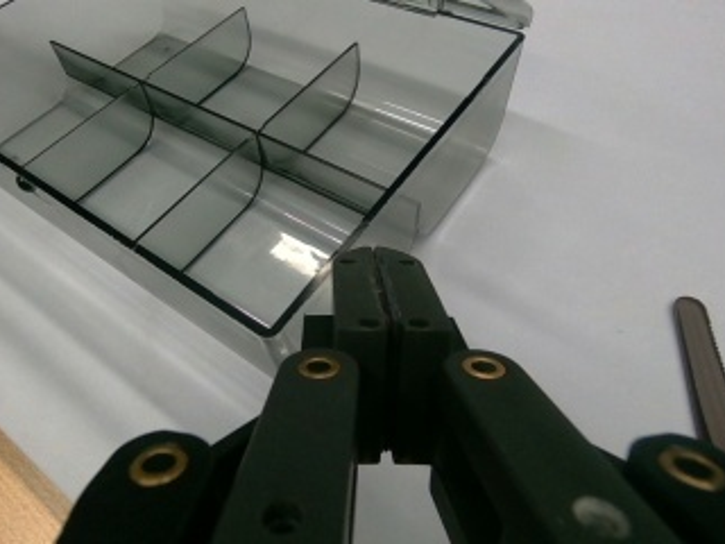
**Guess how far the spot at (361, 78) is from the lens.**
201 millimeters

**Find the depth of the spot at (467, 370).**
68 millimeters

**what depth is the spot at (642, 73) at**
209 millimeters

